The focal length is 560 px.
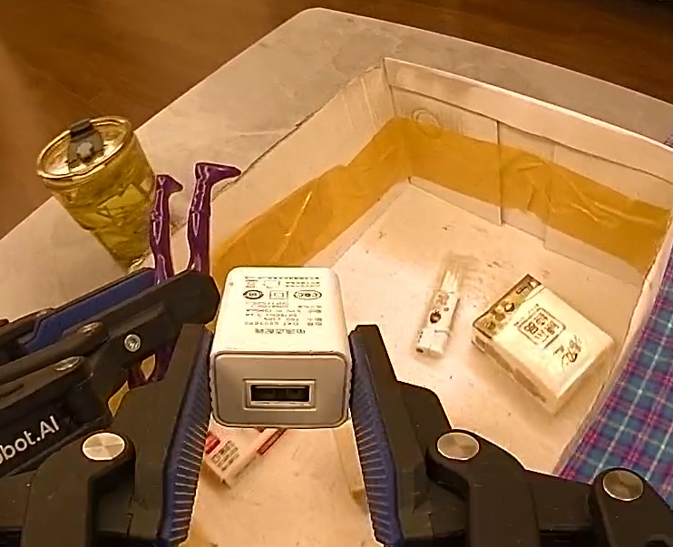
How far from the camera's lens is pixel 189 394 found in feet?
0.312

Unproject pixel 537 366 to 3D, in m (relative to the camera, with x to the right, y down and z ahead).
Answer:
(0.117, 0.057, 0.310)

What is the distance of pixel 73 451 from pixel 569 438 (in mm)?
295

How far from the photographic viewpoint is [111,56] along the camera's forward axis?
74.44 inches

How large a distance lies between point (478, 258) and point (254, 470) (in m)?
0.212

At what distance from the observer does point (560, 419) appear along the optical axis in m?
0.309

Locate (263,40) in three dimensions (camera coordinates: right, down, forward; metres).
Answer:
(-0.091, -0.297, 0.667)

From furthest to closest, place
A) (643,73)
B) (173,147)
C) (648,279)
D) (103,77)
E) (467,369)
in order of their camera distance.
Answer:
(103,77)
(643,73)
(173,147)
(467,369)
(648,279)

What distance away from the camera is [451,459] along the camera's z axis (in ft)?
0.262

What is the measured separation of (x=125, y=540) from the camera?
0.064 meters

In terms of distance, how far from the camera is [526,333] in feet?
1.064

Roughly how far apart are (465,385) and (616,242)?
0.134 meters

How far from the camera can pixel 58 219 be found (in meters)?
0.533

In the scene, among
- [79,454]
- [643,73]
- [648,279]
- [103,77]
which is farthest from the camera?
[103,77]

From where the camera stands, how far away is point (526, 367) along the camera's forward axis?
314mm

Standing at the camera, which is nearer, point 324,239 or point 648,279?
point 648,279

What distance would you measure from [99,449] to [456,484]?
0.172ft

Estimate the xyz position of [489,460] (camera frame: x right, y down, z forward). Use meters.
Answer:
(0.023, 0.029, 0.079)

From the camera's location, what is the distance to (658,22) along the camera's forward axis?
1.266 m

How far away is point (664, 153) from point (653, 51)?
4.103ft

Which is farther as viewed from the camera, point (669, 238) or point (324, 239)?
point (324, 239)

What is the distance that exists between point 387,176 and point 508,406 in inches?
7.69

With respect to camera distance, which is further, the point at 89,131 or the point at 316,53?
the point at 316,53
